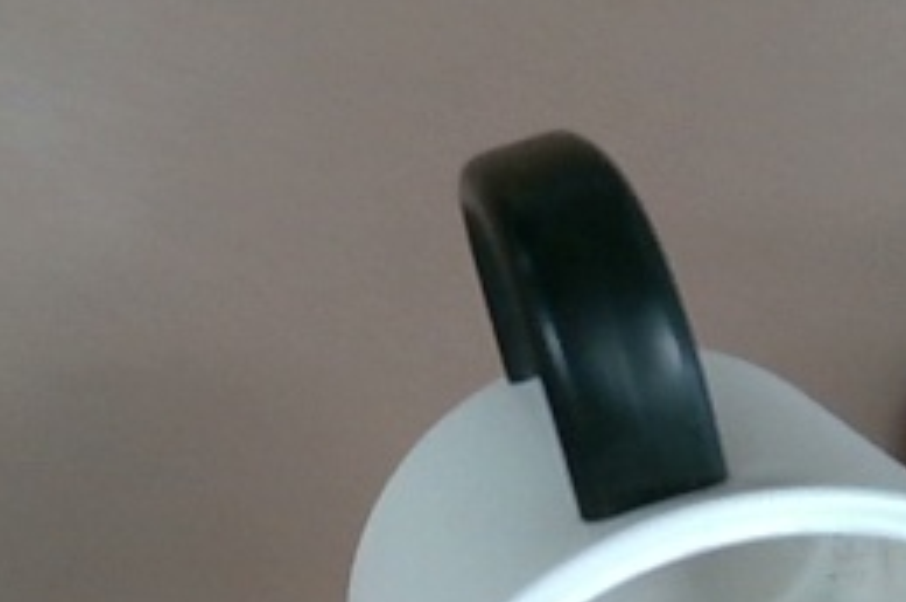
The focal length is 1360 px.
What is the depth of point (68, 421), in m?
0.47
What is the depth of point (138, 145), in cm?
45.0
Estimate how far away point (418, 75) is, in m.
0.44
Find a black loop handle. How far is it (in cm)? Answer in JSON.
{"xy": [585, 309], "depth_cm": 13.7}
